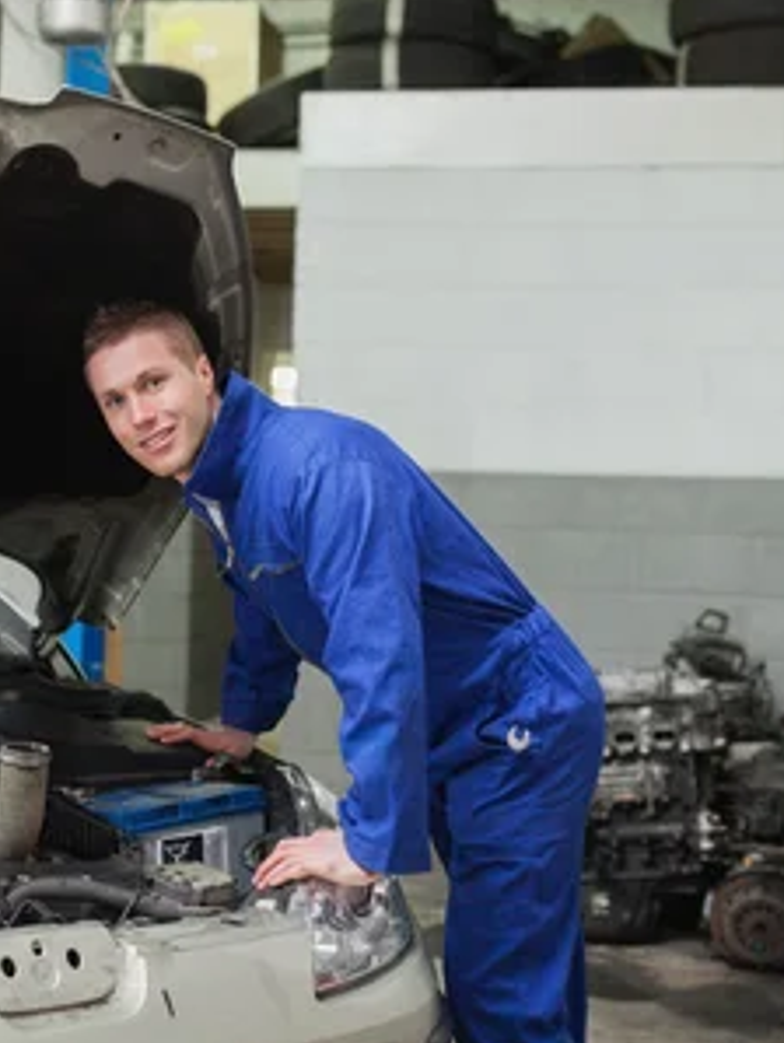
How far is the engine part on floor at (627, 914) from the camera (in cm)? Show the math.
Edges: (583, 914), (662, 914)
True size ≈ 23.6 cm
Size in the image = 662 − 583 = 79 px
Focal length ≈ 1820 px
Distance = focal length × true size / size in the image = 1820 × 23.6 / 79 = 543.7 cm
